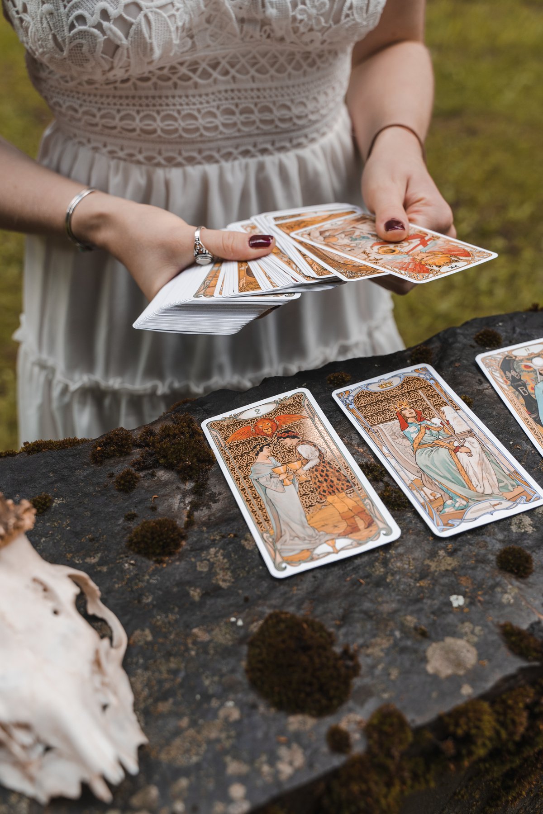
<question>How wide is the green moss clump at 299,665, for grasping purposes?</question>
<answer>61 millimeters</answer>
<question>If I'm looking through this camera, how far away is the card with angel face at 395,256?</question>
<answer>609 millimeters</answer>
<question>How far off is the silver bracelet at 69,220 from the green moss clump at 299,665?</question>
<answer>371 millimeters</answer>
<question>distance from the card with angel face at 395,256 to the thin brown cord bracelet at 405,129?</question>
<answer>162 millimeters</answer>
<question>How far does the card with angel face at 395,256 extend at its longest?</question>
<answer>151 millimeters</answer>
